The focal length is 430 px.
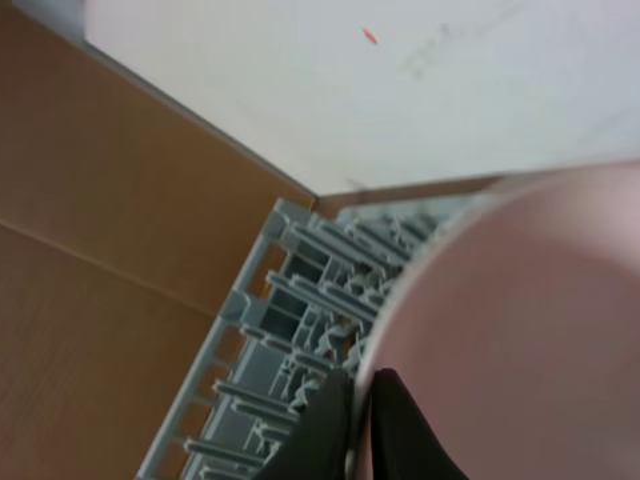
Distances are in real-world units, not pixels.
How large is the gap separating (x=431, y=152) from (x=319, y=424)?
1.142 ft

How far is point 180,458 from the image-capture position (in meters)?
0.43

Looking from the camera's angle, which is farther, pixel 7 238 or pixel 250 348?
pixel 7 238

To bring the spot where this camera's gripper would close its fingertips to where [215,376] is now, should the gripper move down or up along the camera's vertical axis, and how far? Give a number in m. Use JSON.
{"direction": "down", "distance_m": 0.101}

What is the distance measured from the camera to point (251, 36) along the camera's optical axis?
35.5cm

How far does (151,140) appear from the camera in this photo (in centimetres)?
54.8

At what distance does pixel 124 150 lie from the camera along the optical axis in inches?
21.06

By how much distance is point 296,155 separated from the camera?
21.40 inches

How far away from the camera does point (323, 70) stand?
35.0 centimetres

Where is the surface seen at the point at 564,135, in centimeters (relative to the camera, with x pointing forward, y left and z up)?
(28.2, -16.7, 7.2)

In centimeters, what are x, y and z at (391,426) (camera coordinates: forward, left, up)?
(6.9, -1.2, -3.0)

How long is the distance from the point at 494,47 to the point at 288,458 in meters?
0.26

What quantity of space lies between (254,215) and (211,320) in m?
0.15

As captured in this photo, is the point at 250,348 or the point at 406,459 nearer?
the point at 406,459

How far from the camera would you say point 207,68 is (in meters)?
0.44

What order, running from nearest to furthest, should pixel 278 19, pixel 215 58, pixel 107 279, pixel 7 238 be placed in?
pixel 278 19, pixel 215 58, pixel 7 238, pixel 107 279

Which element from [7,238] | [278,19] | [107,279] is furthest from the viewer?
[107,279]

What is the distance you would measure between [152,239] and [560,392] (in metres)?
0.52

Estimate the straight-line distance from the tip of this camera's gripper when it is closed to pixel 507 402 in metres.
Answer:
0.04

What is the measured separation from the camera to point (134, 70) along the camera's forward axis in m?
0.53

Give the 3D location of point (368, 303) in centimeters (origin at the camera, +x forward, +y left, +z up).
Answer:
(37.5, -4.3, -5.5)

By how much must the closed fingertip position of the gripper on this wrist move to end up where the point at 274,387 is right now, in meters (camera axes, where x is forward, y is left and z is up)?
(0.360, 0.054, -0.119)

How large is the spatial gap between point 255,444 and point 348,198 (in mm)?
309

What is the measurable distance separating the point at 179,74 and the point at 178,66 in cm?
1.6

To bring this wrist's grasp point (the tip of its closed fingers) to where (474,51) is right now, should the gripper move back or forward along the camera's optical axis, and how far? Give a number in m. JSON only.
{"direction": "forward", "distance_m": 0.160}

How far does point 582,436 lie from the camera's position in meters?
0.11

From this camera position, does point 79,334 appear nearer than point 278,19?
No
